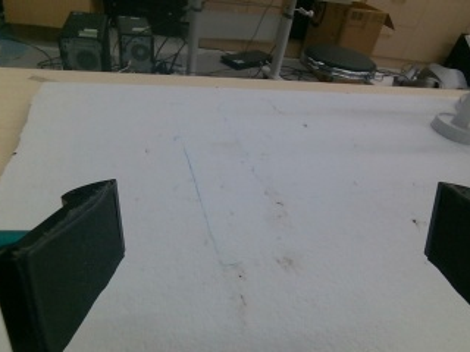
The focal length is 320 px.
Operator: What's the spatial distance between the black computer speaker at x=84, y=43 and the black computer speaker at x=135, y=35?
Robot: ~26.3 cm.
